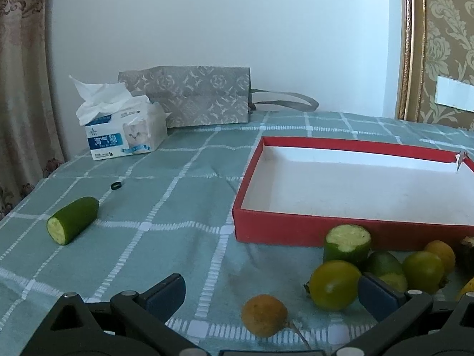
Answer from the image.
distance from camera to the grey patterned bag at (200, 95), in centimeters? Depth: 49 cm.
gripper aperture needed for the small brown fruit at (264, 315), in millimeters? About 27 mm across.
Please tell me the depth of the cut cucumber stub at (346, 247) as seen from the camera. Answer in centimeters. Roughly 18 cm from the viewpoint.
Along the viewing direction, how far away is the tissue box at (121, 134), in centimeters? It's roughly 38 cm from the lens.
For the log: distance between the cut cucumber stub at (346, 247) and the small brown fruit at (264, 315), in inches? 3 in
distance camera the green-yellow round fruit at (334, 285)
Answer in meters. That's 0.16 m.
